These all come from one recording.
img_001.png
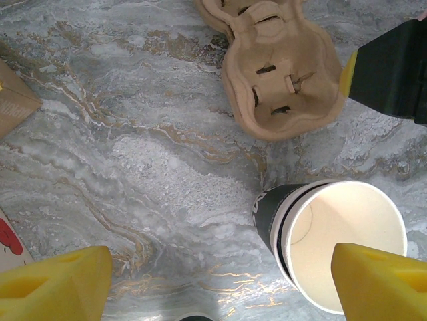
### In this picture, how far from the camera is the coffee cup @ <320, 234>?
About 0.260 m.

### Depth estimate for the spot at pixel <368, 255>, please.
About 0.078 m.

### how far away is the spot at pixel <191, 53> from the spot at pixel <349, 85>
About 0.167 m.

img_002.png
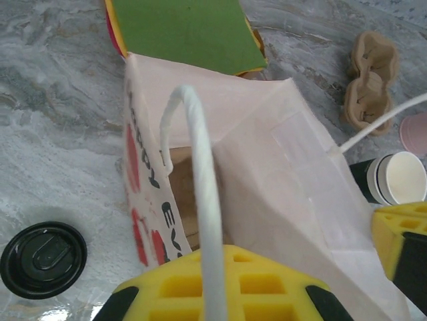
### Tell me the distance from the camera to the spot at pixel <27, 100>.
About 0.357 m.

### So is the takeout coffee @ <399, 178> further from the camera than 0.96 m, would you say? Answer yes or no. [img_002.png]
No.

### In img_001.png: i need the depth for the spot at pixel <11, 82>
About 0.223 m.

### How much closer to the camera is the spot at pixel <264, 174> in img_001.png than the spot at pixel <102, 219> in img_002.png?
0.074 m.

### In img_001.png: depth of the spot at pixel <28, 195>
About 0.260 m.

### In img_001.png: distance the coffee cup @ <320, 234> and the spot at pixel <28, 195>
About 0.295 m.

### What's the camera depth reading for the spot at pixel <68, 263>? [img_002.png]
About 0.338 m.

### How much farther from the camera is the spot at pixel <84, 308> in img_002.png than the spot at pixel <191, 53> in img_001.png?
0.063 m.

